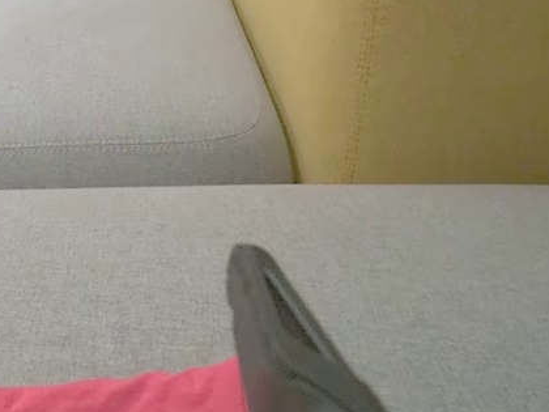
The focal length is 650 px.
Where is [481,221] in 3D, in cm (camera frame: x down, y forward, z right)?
(1.0, 45.2, 12.4)

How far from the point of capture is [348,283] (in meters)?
0.375

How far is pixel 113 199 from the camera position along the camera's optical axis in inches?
17.74

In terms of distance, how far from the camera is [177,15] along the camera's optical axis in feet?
3.038

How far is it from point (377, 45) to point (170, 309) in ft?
1.092

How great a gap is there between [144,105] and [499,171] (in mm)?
333

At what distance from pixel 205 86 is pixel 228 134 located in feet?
0.268

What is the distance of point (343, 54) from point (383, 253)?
25.2cm

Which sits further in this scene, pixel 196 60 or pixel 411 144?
pixel 196 60

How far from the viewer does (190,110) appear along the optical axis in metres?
0.675

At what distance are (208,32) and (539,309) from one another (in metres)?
0.617

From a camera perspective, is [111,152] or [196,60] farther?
[196,60]

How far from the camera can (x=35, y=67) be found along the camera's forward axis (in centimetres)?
71.4

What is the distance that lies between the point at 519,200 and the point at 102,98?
39.5 cm

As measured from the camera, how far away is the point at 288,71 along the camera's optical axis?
28.85 inches

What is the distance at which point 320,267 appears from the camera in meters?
0.385

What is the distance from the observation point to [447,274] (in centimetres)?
39.3

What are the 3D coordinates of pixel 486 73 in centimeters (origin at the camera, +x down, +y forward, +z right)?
(-10.6, 58.4, 16.4)

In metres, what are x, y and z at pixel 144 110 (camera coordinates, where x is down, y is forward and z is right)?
(-0.100, 0.661, -0.132)

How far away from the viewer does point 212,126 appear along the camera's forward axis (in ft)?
2.181

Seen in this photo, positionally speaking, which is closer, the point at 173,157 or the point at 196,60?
the point at 173,157
